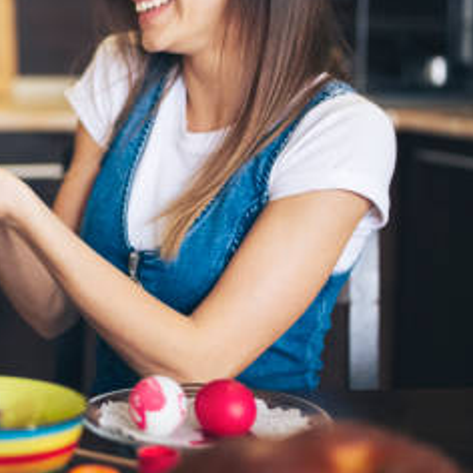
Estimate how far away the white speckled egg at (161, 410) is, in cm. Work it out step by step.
Opposite edges: (157, 375), (157, 438)
Physical size ≈ 4.9 cm
Apparent size = 438 - 375 = 63 px
Focal length ≈ 1280 px
Depth = focal length · physical size / apparent size = 1280 · 4.9 / 63 = 99.6 cm
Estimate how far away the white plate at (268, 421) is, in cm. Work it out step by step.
Opposite edges: (84, 424), (326, 410)
Physical size ≈ 19.6 cm
Apparent size = √((326 - 84)² + (424 - 410)²) = 242 px
Depth = focal length · physical size / apparent size = 1280 · 19.6 / 242 = 103.7 cm
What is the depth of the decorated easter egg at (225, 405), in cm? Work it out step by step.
Opposite edges: (194, 409), (257, 409)
Physical size ≈ 4.9 cm
Apparent size = 257 - 194 = 63 px
Depth = focal length · physical size / apparent size = 1280 · 4.9 / 63 = 99.6 cm
